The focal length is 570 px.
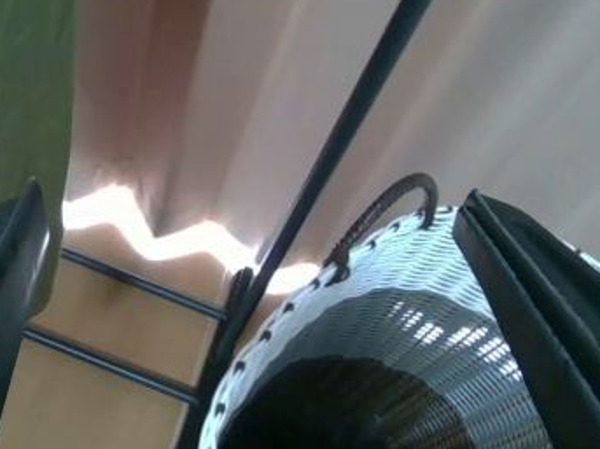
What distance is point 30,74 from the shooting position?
45.3cm

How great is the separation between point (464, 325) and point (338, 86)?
1.195ft

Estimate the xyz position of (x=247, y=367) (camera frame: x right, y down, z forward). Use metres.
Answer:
(-0.042, 0.113, 0.446)

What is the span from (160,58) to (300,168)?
0.940 ft

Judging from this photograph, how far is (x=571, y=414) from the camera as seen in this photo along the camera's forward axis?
0.129m

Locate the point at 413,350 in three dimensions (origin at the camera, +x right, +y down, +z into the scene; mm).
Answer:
(154, 175, 818)

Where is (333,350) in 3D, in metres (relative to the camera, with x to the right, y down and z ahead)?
(0.044, 0.177, 0.813)

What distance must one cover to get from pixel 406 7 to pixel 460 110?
431mm

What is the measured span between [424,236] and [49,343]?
0.545 m

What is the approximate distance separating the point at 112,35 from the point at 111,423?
0.552 m

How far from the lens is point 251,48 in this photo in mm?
788

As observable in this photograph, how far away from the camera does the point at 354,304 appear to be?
711mm

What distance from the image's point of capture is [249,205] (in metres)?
1.034

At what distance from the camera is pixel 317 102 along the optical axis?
0.851 m

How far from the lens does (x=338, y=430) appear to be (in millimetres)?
873

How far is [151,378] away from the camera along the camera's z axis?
82.1cm

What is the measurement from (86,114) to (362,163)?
455 millimetres

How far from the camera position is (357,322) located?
2.507 ft
